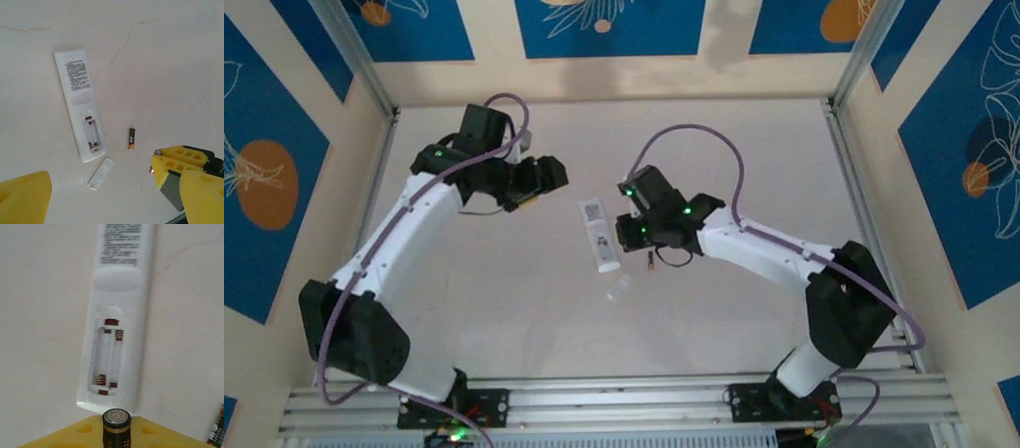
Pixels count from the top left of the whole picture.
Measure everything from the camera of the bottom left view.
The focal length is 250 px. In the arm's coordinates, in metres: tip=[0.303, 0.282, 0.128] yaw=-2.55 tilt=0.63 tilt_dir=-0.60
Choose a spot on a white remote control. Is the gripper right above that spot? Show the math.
White remote control: at (117, 284)
Going straight down, the gripper lands at: (118, 429)
Gap right in the picture ~ -0.026 m
Gap up in the picture ~ 0.090 m
Picture right, in the arm's axes = (cos(yaw), sin(yaw)) = (cos(-2.55), sin(-2.55)) = (-0.830, -0.558)
Picture up, in the arm's axes = (-sin(yaw), cos(yaw)) = (0.558, -0.830)
Move = gap right * picture right + gap up * picture up = -0.026 * (-0.830, -0.558) + 0.090 * (0.558, -0.830) = (0.072, -0.060) m
Goal = tip + move = (0.303, 0.282) + (0.072, -0.060) = (0.375, 0.222) m
Length of the move = sqrt(0.072**2 + (-0.060)**2) = 0.094 m
Lined up (within 0.02 m)? 0.094 >= 0.02, so no
